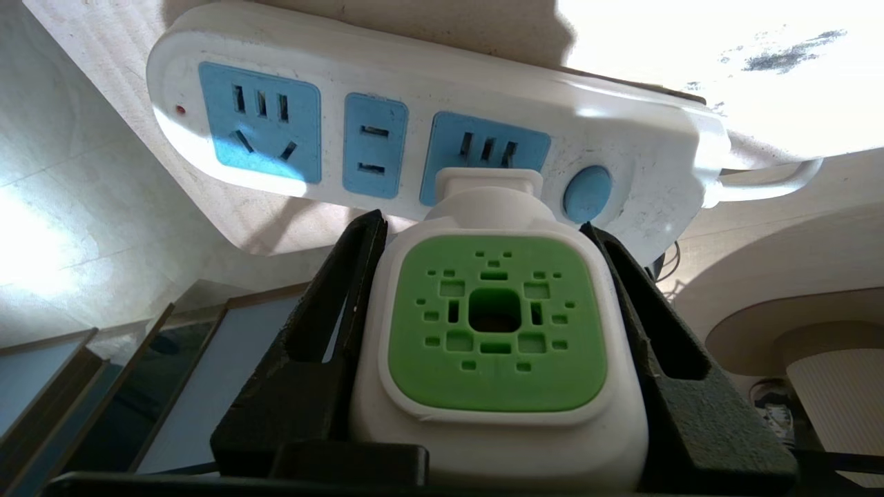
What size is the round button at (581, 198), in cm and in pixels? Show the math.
Actual size ≈ 1.9 cm
Edges: (566, 215), (608, 172)
Size in pixels = √((608 − 566)² + (215 − 172)²) = 60 px
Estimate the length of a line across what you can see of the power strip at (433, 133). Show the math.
Actual size ≈ 18.0 cm
Edges: (147, 73), (704, 190)
Size in pixels = √((704 − 147)² + (190 − 73)²) = 569 px
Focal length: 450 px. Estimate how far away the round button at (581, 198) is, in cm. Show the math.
Distance = focal length × actual size / size in pixels = 450 × 1.9 / 60 = 14.2 cm
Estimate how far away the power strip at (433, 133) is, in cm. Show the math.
Distance = focal length × actual size / size in pixels = 450 × 18.0 / 569 = 14.2 cm
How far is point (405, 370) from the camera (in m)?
0.074
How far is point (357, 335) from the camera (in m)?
0.086
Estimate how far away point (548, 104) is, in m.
0.130
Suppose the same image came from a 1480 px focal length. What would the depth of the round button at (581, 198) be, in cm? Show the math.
Distance = focal length × actual size / size in pixels = 1480 × 1.9 / 60 = 46.9 cm
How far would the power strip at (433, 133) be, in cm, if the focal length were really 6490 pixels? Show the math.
Distance = focal length × actual size / size in pixels = 6490 × 18.0 / 569 = 205.3 cm
